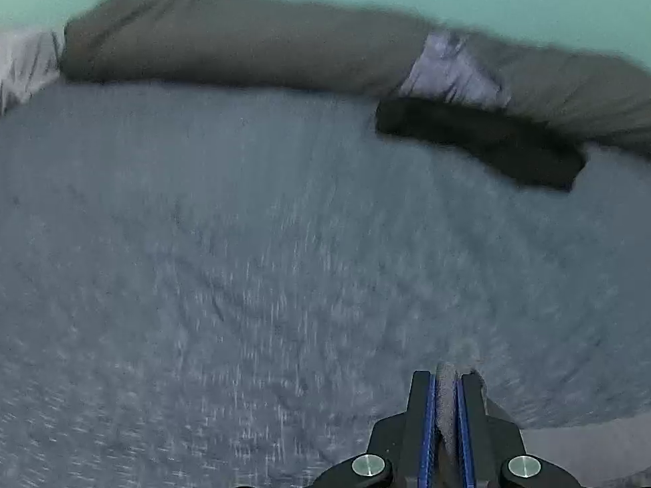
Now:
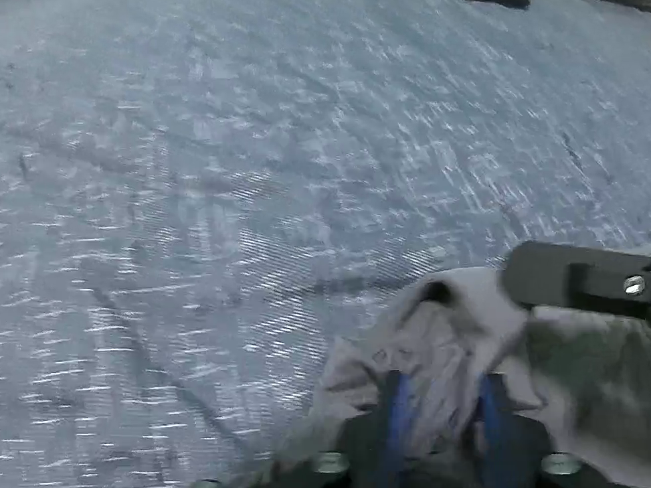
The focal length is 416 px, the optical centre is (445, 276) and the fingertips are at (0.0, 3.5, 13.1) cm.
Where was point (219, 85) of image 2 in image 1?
[343, 279]
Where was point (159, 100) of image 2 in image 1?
[304, 283]
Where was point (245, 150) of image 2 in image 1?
[361, 333]
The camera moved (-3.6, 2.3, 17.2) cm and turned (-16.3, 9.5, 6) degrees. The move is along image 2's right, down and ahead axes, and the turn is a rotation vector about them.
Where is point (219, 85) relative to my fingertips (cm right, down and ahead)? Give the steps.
Match in image 1: (343, 279)
Lens distortion: too large to triangulate
Depth by eye ≈ 21.1 cm
Right of the camera ≈ -14.1 cm
Down from the camera ≈ -11.9 cm
From the fingertips = (right, down, depth) - fingertips = (-14.1, -11.9, 21.1) - (0.0, 3.5, 13.1) = (-14.1, -15.4, 8.0) cm
If I closed now, would that point be between the fingertips? no
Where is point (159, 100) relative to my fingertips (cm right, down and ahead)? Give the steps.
Match in image 1: (304, 283)
Lens distortion: too large to triangulate
Depth by eye ≈ 18.8 cm
Right of the camera ≈ -17.1 cm
Down from the camera ≈ -10.5 cm
From the fingertips = (right, down, depth) - fingertips = (-17.1, -10.5, 18.8) - (0.0, 3.5, 13.1) = (-17.1, -14.0, 5.7) cm
If I closed now, would that point be between the fingertips? no
